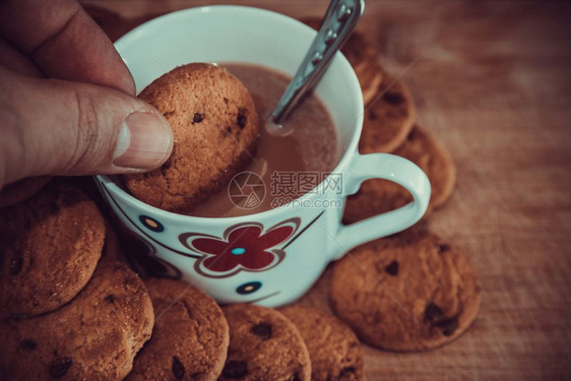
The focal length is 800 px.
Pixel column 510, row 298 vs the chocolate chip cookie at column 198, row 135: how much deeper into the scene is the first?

Approximately 6.6 centimetres.

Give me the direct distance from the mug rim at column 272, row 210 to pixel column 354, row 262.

I get 8.7 centimetres.

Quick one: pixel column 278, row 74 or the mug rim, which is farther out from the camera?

That would be pixel column 278, row 74.

